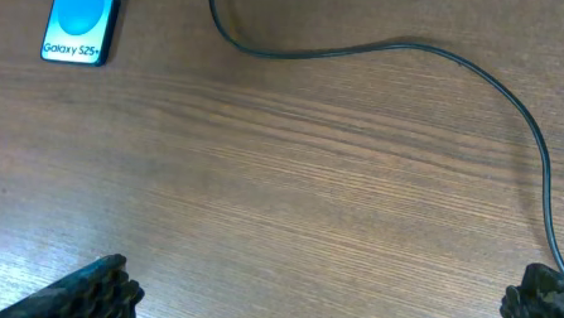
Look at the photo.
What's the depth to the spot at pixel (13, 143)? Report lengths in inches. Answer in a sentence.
The depth of the spot at pixel (13, 143) is 17.2 in.
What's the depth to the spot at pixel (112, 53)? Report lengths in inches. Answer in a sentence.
The depth of the spot at pixel (112, 53) is 16.1 in.
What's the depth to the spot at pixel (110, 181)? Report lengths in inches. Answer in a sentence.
The depth of the spot at pixel (110, 181) is 15.4 in.
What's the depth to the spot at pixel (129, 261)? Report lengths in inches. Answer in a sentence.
The depth of the spot at pixel (129, 261) is 14.8 in.
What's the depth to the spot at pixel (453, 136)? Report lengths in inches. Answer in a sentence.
The depth of the spot at pixel (453, 136) is 11.6 in.
